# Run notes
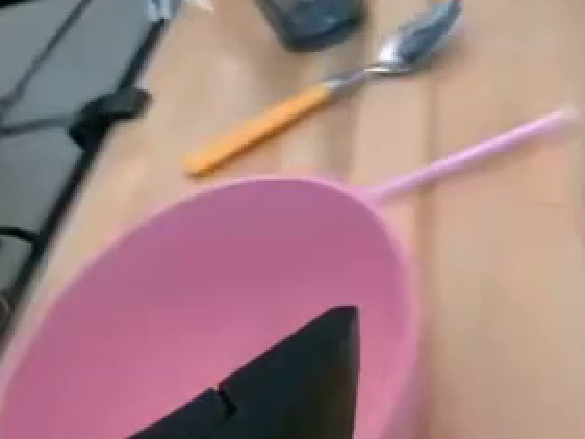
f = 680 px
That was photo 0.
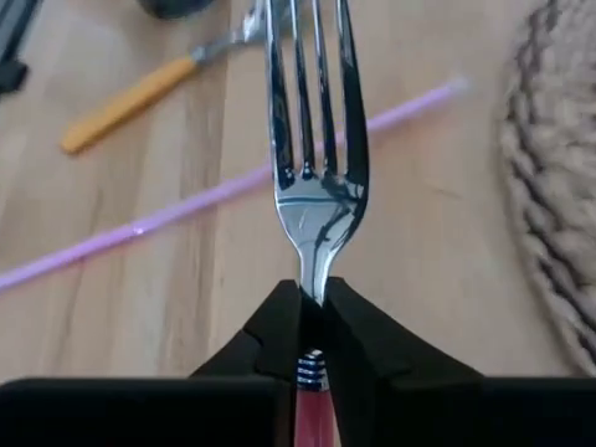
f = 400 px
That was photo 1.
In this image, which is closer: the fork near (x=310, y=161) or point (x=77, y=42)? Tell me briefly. The fork near (x=310, y=161) is nearer the lens.
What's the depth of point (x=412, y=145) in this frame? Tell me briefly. Point (x=412, y=145) sits about 18.6 centimetres away.
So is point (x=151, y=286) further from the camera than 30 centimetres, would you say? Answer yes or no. No.
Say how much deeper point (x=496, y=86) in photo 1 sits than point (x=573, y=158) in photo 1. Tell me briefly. That's about 3.0 centimetres.
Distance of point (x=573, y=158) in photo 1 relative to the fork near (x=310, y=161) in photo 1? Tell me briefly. 11.6 centimetres
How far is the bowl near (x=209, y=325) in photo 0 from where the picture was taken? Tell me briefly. Approximately 29.0 centimetres.
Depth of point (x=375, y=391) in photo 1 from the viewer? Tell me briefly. Its depth is about 6.4 centimetres.
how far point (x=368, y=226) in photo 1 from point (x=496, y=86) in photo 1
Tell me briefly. About 9.1 centimetres apart.
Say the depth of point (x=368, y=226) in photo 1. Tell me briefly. I'd estimate 17.2 centimetres.
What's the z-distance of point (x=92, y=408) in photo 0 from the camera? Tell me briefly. About 26.6 centimetres.
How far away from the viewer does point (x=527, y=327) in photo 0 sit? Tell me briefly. Its depth is about 25.6 centimetres.
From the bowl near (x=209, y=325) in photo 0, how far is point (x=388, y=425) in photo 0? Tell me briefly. Looks like 12.3 centimetres.
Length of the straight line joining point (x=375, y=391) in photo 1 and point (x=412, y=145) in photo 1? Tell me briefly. That's roughly 14.3 centimetres.
